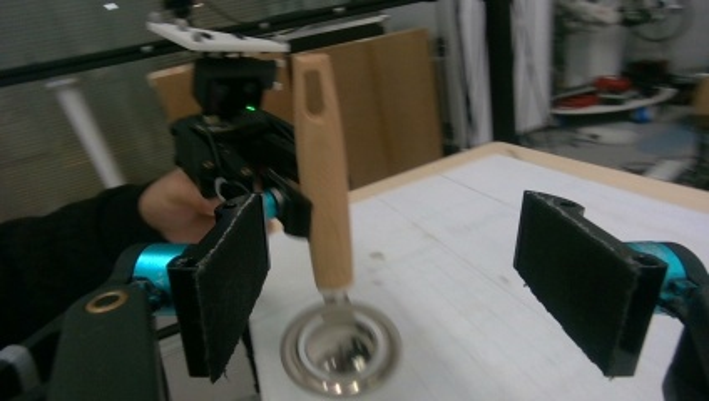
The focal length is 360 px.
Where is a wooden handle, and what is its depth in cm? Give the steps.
Location: (318, 124)
Edge pixels: (310, 56), (336, 290)
Size in pixels = √((336 - 310)² + (290 - 56)²) = 235 px
Real size ≈ 11.6 cm
Depth = focal length · real size / size in pixels = 360 · 11.6 / 235 = 17.8 cm
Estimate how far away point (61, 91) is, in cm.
178.2
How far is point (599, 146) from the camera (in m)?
2.281
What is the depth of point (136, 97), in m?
2.258
